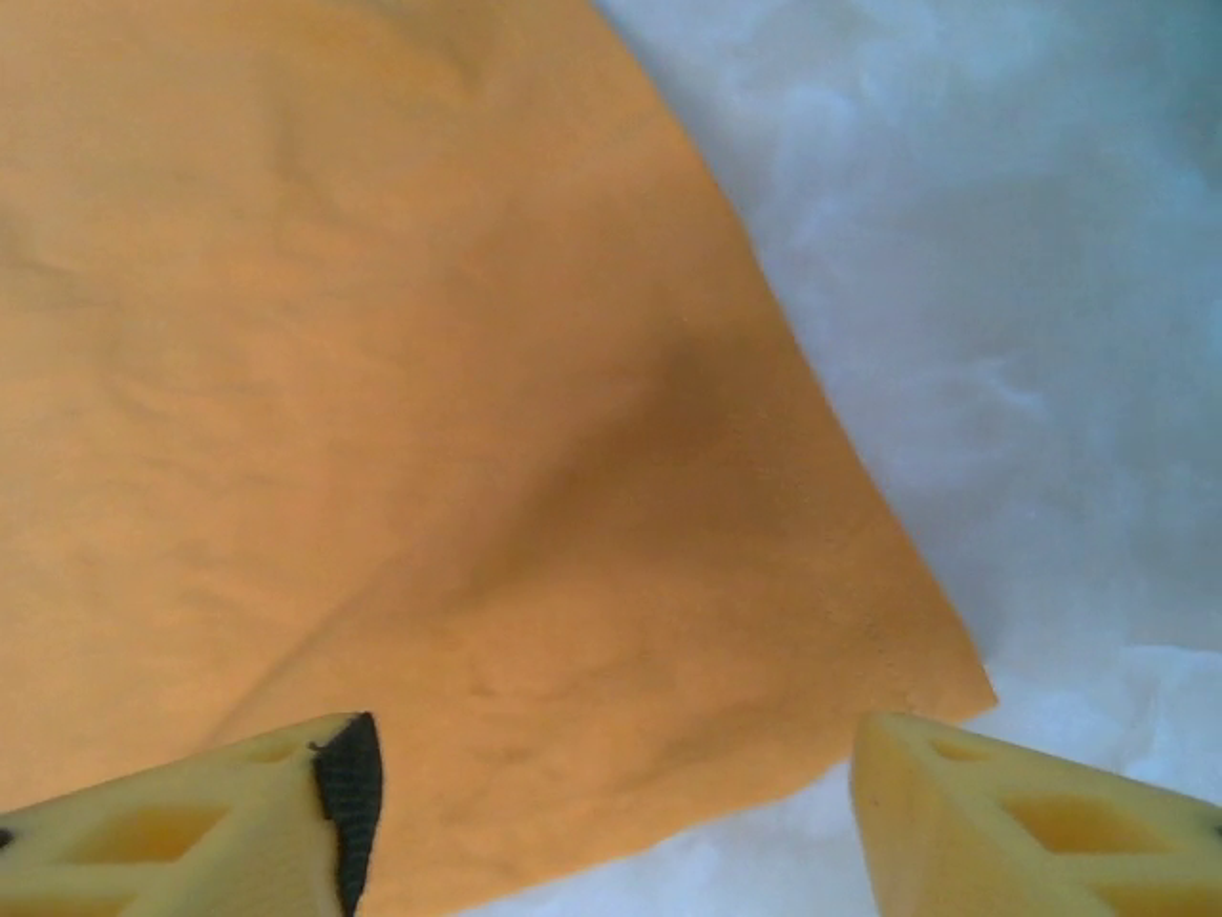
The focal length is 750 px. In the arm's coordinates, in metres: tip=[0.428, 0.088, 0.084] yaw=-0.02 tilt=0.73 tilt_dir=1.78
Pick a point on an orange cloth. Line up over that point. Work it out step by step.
Orange cloth: at (413, 409)
Where the gripper would land: (679, 712)
Offset right in the image: about -0.063 m
Offset up in the image: about 0.072 m
Image right, in the arm's axes = (cos(yaw), sin(yaw)) = (cos(-0.02), sin(-0.02)) = (1.000, -0.020)
Image up, in the arm's axes = (-sin(yaw), cos(yaw)) = (0.020, 1.000)
Move = offset right * image right + offset up * image up = -0.063 * (1.000, -0.020) + 0.072 * (0.020, 1.000) = (-0.062, 0.073) m
Target = tip + move = (0.428, 0.088) + (-0.062, 0.073) = (0.366, 0.161) m
Length of the move = sqrt((-0.062)^2 + 0.073^2) = 0.096 m
Lined up before moving (within 0.02 m)? 0.096 >= 0.02, so no
